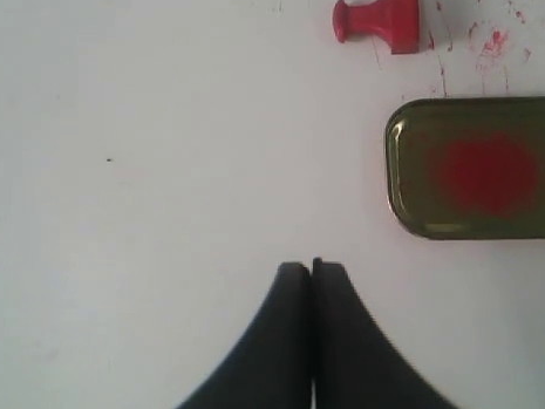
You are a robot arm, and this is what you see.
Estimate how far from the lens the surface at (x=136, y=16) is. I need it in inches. About 14 in
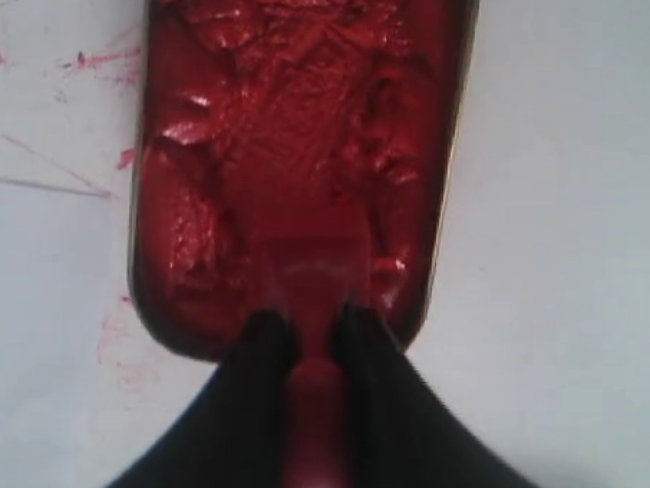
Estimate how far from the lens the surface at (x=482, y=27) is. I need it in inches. About 8 in
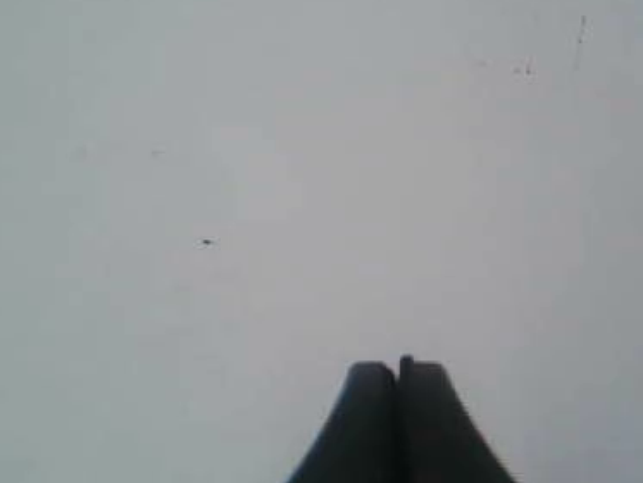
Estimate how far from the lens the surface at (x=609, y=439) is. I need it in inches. About 9 in
